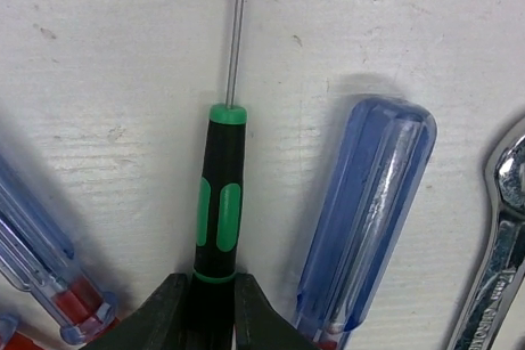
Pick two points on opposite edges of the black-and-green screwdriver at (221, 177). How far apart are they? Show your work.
Actual span ≈ 1.1 cm
Opposite edges: (202, 176), (241, 178)
Span in the image = √((241 − 202)² + (178 − 176)²) = 39 px
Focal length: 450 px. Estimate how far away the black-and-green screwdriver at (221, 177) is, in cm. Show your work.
Distance = focal length × actual span ÷ span in the image = 450 × 1.1 ÷ 39 = 12.7 cm
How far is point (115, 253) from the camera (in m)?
0.143
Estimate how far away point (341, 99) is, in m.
0.120
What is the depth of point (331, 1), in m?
0.109
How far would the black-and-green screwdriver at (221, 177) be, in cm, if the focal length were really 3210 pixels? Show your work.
Distance = focal length × actual span ÷ span in the image = 3210 × 1.1 ÷ 39 = 90.5 cm
